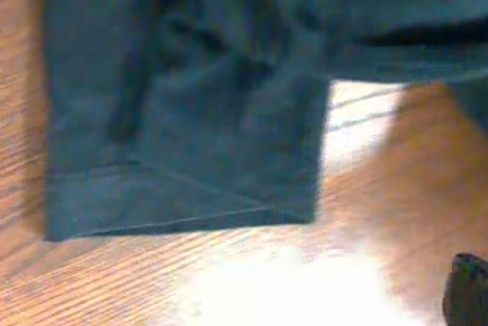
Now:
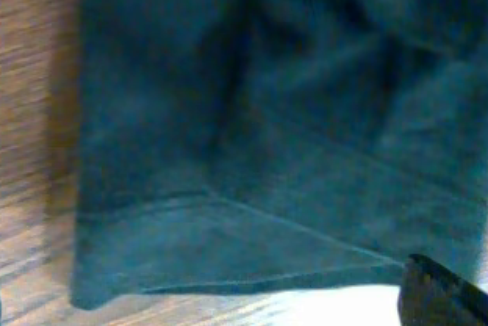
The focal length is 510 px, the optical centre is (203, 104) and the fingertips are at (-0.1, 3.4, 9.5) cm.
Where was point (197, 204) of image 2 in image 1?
[126, 170]
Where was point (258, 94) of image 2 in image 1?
[161, 95]
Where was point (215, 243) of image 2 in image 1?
[140, 198]
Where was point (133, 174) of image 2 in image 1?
[82, 151]
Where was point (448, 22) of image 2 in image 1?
[268, 46]
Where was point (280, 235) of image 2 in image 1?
[185, 191]
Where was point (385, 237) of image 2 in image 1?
[252, 188]
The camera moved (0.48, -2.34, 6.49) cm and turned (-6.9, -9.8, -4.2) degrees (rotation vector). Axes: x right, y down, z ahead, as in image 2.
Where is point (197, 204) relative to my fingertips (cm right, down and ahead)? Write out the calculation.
Match in image 1: (126, 170)
Lens distortion: small
With the camera's turn undone = (126, 170) rotated by (6.9, 9.8, 4.2) degrees = (212, 105)
Disparity in y = 105 - 204 = -99 px
Pixels from centre = 105 - 104 = 1 px
Depth = (focal length * move down - pixels from centre * move ahead) / disparity = (510 * (-2.34) - 1 * 6.49) / (-99) = (-1193.4 - 6.49) / (-99) = -1199.89 / (-99) = 12.1 cm
Right of the camera = (x - centre x) * depth / focal length = (197 - 203) * 12.1 / 510 = -0.1 cm
Down from the camera = (y - centre y) * depth / focal length = (204 - 104) * 12.1 / 510 = 2.4 cm
Offset = (right, down, depth) - fingertips = (-0.1, 2.4, 12.1) - (-0.1, 3.4, 9.5) = (0.0, -1.0, 2.6) cm
Is that point where the fingertips would close? no
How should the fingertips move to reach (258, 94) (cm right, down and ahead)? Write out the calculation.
Match in image 1: (161, 95)
Lens distortion: small
With the camera's turn undone = (161, 95) rotated by (6.9, 9.8, 4.2) degrees = (252, 33)
Disparity in y = 33 - 94 = -61 px
Pixels from centre = 33 - 104 = -71 px
Depth = (focal length * move down - pixels from centre * move ahead) / disparity = (510 * (-2.34) - (-71) * 6.49) / (-61) = (-1193.4 - (-460.79)) / (-61) = -732.61 / (-61) = 12.0 cm
Right of the camera = (x - centre x) * depth / focal length = (258 - 203) * 12.0 / 510 = 1.3 cm
Down from the camera = (y - centre y) * depth / focal length = (94 - 104) * 12.0 / 510 = -0.2 cm
Offset = (right, down, depth) - fingertips = (1.3, -0.2, 12.0) - (-0.1, 3.4, 9.5) = (1.4, -3.6, 2.5) cm
Is that point where the fingertips would close? no
